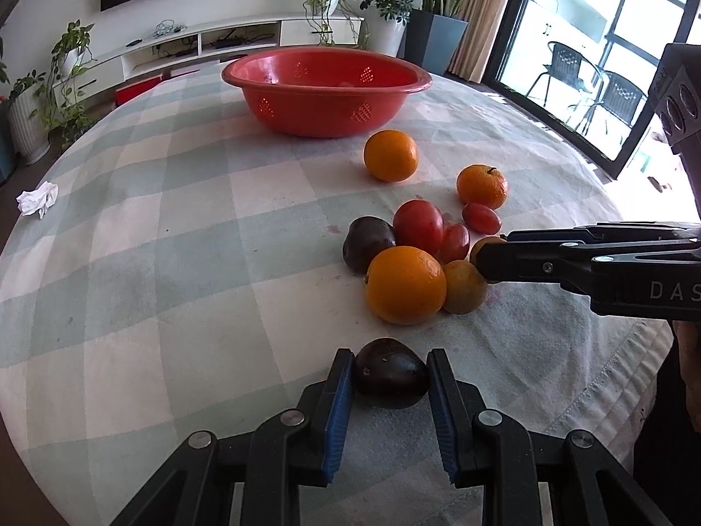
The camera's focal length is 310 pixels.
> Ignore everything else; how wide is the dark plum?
2.9 centimeters
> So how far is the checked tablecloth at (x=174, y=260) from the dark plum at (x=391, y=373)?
13.4 centimeters
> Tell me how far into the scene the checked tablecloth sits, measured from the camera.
14.3 centimeters
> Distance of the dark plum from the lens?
10.6 centimeters
